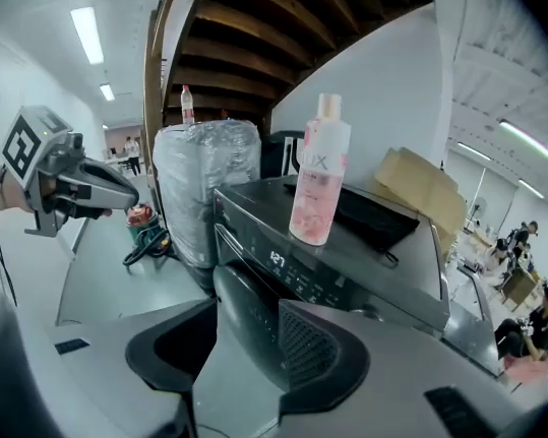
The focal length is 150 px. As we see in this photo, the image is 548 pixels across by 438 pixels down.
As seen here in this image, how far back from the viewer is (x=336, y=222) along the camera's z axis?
33.0 cm

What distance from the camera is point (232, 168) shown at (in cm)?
75.3

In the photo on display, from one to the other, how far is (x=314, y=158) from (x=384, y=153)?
1.401 m

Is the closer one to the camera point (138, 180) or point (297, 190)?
point (297, 190)

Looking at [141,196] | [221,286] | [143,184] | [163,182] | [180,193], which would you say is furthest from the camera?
[143,184]

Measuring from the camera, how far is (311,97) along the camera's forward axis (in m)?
1.330

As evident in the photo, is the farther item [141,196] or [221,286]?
[141,196]

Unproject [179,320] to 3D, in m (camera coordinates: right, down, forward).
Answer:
(-0.051, 0.056, 0.065)

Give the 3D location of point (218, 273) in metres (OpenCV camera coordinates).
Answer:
(-0.190, 0.191, 0.489)

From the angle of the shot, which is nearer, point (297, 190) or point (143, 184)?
point (297, 190)

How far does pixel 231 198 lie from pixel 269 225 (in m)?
0.159

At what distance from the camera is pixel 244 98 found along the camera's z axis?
4.622 feet

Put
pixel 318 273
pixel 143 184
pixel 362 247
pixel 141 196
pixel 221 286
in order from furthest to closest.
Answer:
pixel 143 184 → pixel 141 196 → pixel 221 286 → pixel 362 247 → pixel 318 273

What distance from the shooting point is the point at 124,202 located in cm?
14.7

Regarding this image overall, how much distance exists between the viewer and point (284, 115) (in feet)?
5.321

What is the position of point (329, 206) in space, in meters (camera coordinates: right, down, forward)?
(0.079, -0.017, 0.213)

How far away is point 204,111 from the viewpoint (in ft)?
4.317

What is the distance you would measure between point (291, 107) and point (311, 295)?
6.184 ft

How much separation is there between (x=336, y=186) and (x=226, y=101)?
1.701 metres

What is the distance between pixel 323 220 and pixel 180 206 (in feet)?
2.620

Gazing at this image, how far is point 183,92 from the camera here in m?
0.618

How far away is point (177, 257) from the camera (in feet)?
3.823

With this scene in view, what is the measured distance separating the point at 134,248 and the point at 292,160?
1598 mm
